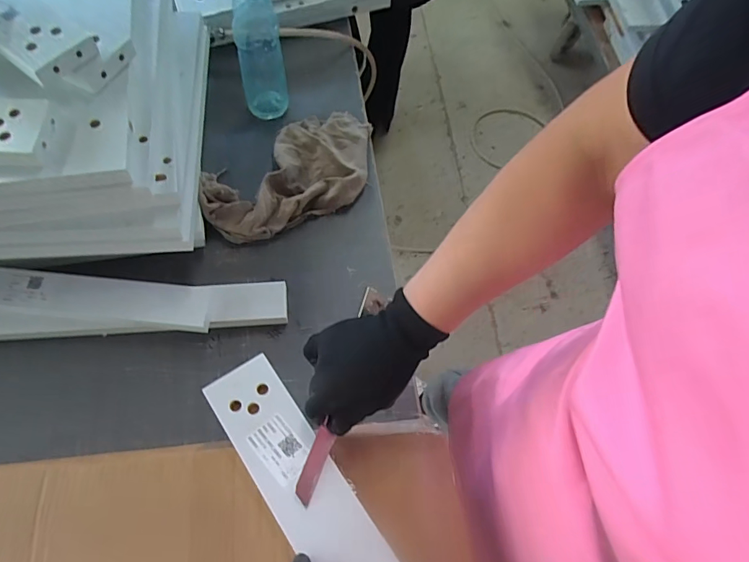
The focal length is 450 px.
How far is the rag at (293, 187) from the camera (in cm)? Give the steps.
Edges: (202, 212), (369, 145)
True size ≈ 24.7 cm
Size in pixels = √((369 - 202)² + (212 - 145)²) = 180 px
Distance from the camera = focal length × true size / size in pixels = 450 × 24.7 / 180 = 61.8 cm
